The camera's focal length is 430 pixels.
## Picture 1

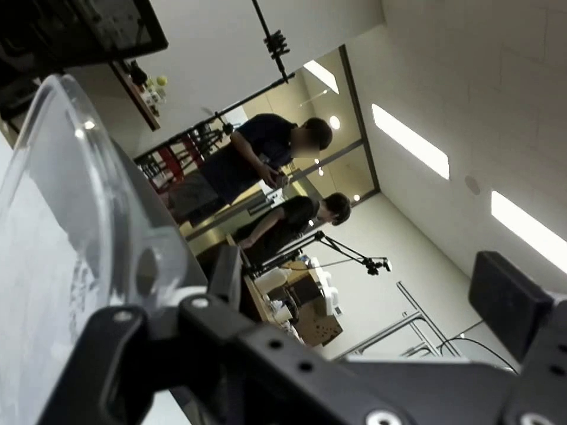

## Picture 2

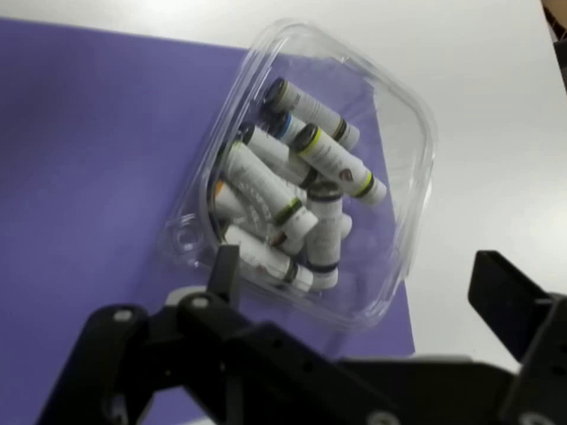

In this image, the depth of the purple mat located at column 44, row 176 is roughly 0.8 feet.
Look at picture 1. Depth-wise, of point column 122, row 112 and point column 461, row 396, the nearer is point column 461, row 396.
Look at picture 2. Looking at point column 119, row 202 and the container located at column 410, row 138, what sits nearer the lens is point column 119, row 202.
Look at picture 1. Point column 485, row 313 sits 0.5 feet from the camera.
